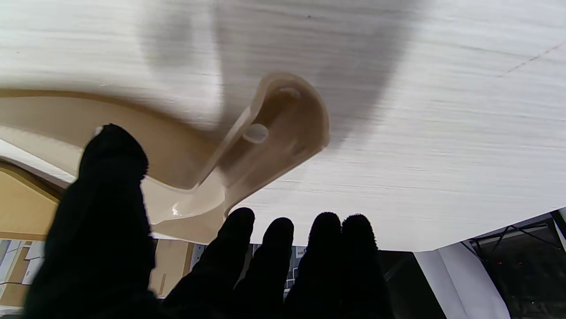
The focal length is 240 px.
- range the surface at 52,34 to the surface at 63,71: 23 millimetres
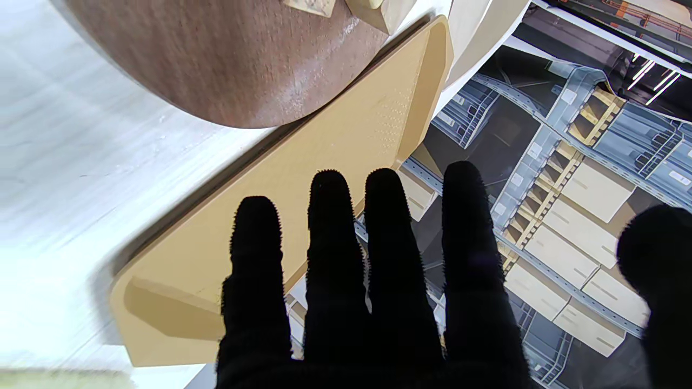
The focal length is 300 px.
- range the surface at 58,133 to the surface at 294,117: 117 millimetres
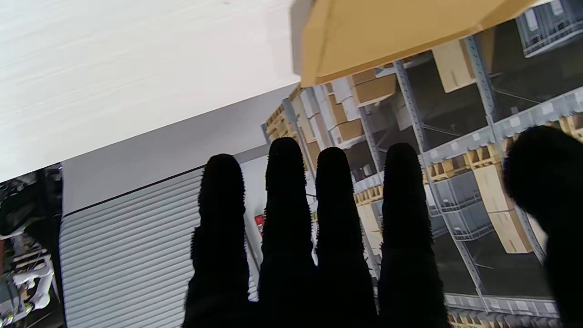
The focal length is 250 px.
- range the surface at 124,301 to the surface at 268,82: 688 millimetres
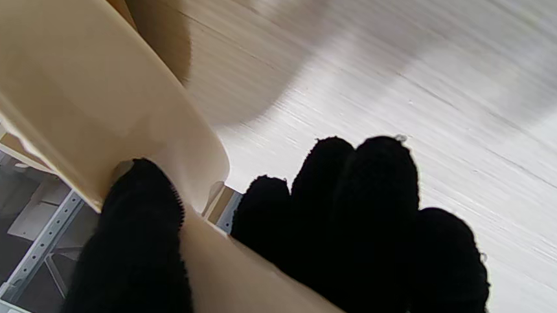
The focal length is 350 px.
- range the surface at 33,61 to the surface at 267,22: 97 millimetres
